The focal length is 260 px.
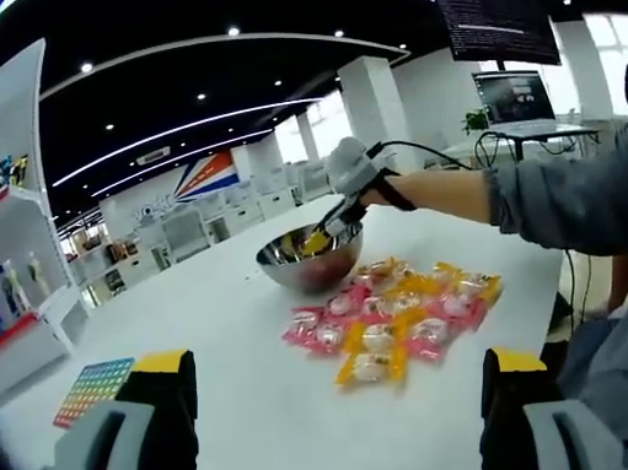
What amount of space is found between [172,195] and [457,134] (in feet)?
24.42

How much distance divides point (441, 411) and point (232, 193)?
2.57 metres

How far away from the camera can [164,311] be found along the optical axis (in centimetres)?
58.5

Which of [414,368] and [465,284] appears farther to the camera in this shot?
[465,284]

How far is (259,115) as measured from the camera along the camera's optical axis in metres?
5.79

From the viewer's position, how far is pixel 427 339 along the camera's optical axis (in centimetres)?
24.5

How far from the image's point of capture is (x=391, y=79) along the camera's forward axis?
13.187 feet

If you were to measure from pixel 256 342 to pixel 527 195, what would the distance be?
1.421 feet

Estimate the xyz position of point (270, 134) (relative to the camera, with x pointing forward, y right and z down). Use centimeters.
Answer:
(609.4, -111.3, -249.9)

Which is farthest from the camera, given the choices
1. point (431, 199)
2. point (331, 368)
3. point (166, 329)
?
point (166, 329)

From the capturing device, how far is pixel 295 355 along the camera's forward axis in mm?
317

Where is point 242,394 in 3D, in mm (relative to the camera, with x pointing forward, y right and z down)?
(266, -92, 194)

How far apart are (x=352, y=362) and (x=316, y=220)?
737mm

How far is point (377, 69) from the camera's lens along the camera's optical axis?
386.5cm

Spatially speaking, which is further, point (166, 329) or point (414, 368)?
point (166, 329)

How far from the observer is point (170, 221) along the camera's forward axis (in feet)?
6.82

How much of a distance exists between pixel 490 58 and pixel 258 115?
19.735 ft

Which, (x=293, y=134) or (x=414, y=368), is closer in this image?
(x=414, y=368)

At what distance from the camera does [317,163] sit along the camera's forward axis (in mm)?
2995

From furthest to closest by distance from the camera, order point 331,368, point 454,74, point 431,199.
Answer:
point 454,74
point 431,199
point 331,368

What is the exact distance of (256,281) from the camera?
1.944 feet

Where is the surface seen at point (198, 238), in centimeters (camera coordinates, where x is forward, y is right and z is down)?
(230.7, -110.5, 3.8)

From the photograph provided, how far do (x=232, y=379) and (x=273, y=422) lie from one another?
4.02 inches
